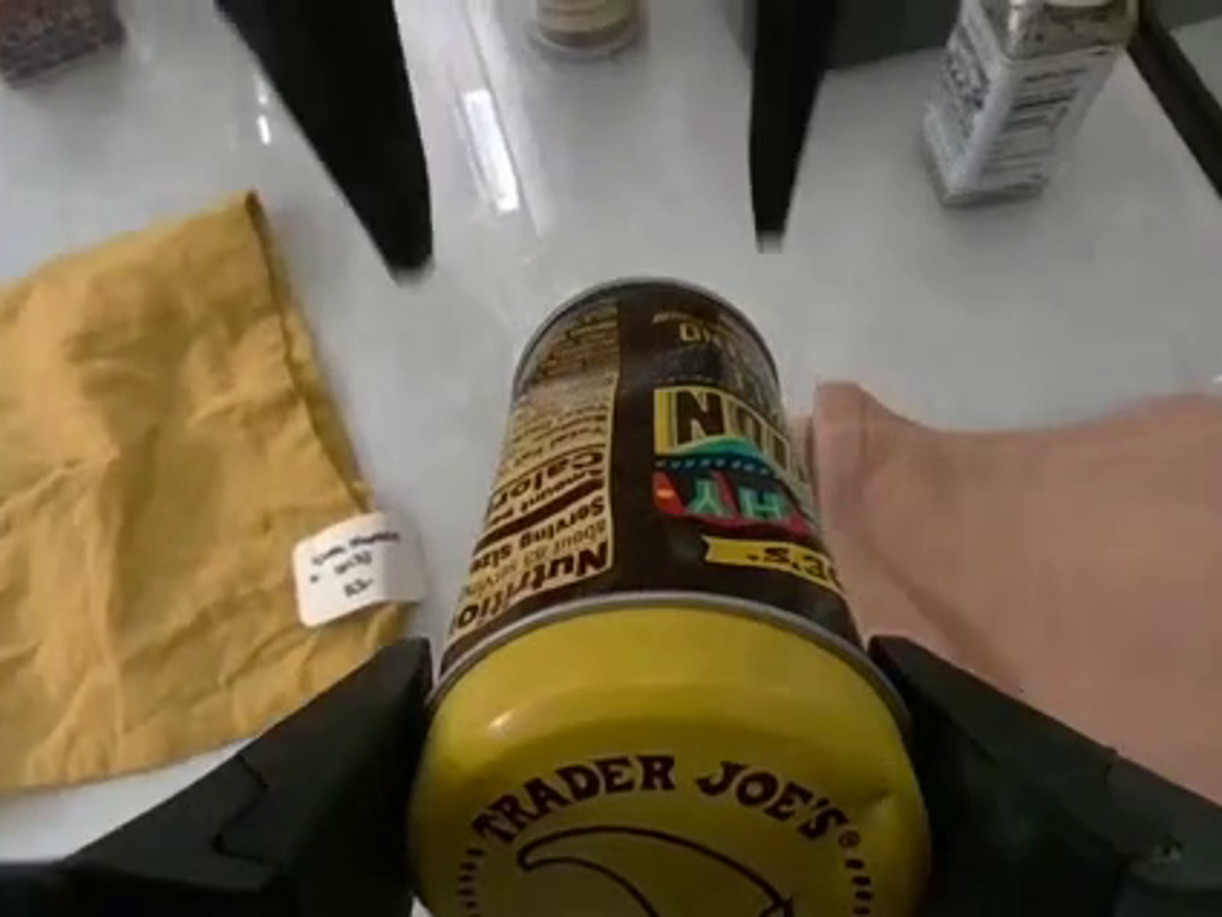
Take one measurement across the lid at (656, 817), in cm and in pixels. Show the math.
Actual span ≈ 4.4 cm
Edge pixels: (410, 817), (923, 817)
Apparent span = 923 - 410 = 513 px
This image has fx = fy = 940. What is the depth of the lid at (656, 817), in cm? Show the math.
Distance from the camera = focal length * actual span / apparent span = 940 * 4.4 / 513 = 8.1 cm
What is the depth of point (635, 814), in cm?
7.8
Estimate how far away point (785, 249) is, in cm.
37.6
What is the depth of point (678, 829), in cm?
7.8
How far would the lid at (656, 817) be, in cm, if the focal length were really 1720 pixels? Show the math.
Distance from the camera = focal length * actual span / apparent span = 1720 * 4.4 / 513 = 14.8 cm
